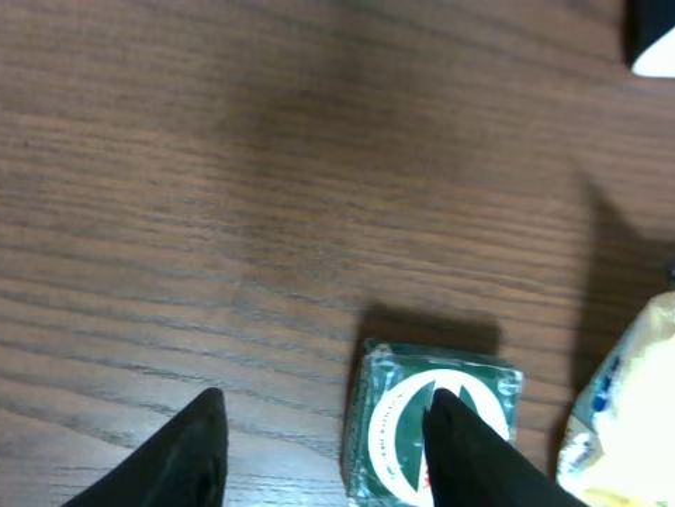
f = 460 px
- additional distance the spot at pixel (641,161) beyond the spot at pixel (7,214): 0.04 metres
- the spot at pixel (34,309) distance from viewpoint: 0.18 metres
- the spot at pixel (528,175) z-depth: 0.21 metres
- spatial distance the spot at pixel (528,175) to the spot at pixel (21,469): 0.25 metres
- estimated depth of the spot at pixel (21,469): 0.18 metres
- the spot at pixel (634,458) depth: 0.18 metres
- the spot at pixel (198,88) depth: 0.19 metres
